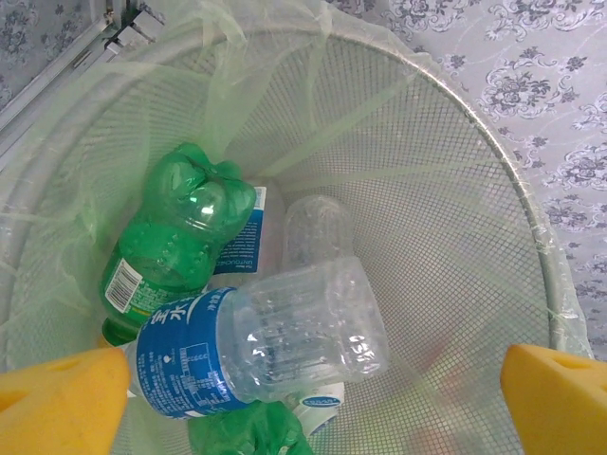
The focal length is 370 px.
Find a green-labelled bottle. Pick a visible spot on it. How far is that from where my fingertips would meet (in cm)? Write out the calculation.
Where the fingertips would meet: at (313, 368), depth ~ 9.3 cm
Green-labelled bottle: at (196, 206), depth ~ 20.1 cm
Forward = object depth - fingertip depth = 20.1 - 9.3 = 10.8 cm
Right of the fingertips ~ -6.2 cm
Down from the fingertips ~ -4.7 cm
Straight-line distance = sqrt(forward**2 + right**2 + down**2) = sqrt(10.8**2 + (-6.2)**2 + (-4.7)**2) = 13.3 cm
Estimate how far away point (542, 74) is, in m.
0.30
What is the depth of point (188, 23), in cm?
13.8
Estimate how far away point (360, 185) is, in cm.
29.1
